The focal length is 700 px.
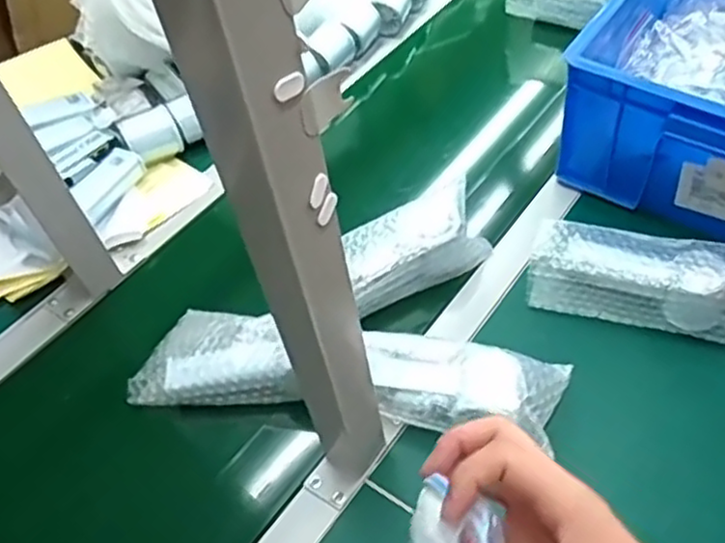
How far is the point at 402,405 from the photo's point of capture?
58.8 cm

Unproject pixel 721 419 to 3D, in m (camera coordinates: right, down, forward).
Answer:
(0.347, 0.143, 0.641)

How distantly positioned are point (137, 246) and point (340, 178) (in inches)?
44.32

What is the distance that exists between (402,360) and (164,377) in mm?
214

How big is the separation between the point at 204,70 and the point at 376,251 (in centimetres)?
39.2

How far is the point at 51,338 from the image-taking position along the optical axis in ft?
2.415

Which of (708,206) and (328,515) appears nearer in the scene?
(328,515)

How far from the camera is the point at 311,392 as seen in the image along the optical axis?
525 millimetres

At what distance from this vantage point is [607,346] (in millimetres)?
662

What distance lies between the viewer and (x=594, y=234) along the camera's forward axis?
2.154 feet

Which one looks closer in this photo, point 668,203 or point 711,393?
point 711,393

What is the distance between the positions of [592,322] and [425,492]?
15.90 inches

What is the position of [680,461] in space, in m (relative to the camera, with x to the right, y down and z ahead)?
(0.312, 0.188, 0.657)

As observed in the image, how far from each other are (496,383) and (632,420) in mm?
194

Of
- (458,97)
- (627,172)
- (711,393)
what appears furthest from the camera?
(458,97)

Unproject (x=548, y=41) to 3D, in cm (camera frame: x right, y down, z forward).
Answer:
(27.3, -33.6, 100.9)

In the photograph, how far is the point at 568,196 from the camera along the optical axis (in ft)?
2.582

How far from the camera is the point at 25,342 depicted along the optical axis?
2.402 feet

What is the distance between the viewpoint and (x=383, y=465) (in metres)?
0.609

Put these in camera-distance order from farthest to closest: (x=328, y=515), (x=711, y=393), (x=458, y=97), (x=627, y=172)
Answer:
(x=458, y=97), (x=627, y=172), (x=711, y=393), (x=328, y=515)

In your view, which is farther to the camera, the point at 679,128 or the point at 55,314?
the point at 55,314

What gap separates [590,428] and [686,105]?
32.2cm

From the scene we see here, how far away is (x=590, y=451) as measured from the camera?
26.70 inches
